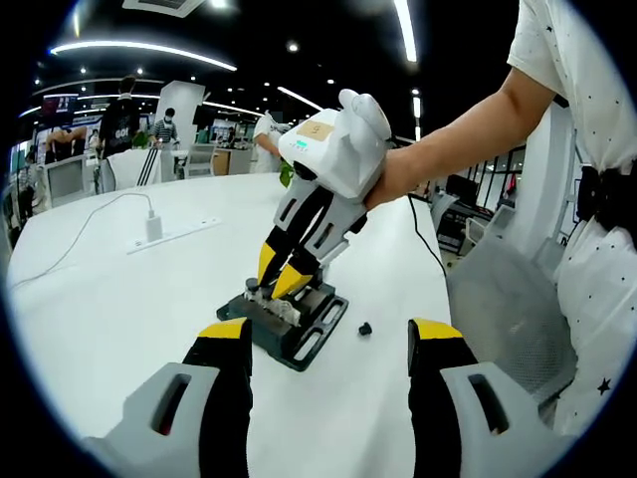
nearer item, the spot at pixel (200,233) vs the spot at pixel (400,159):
The spot at pixel (400,159).
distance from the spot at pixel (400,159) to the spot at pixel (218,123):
22.0 feet.
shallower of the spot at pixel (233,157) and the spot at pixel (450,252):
The spot at pixel (450,252).
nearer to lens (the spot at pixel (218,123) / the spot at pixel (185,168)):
The spot at pixel (185,168).
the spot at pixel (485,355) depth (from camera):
0.7 feet.
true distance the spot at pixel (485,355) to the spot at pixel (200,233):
2.0 feet.
